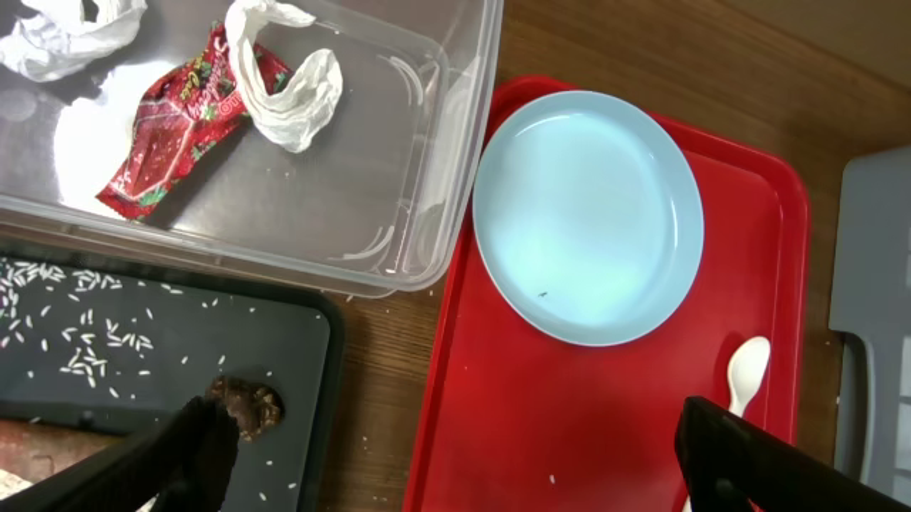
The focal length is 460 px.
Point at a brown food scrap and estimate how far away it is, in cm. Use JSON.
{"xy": [251, 400], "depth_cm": 26.6}
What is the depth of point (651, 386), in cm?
34.9
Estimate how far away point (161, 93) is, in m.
0.265
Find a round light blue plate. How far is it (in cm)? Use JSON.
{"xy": [590, 205], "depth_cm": 35.0}
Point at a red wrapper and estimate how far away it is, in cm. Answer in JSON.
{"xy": [191, 111], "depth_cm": 27.2}
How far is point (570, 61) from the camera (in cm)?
36.6
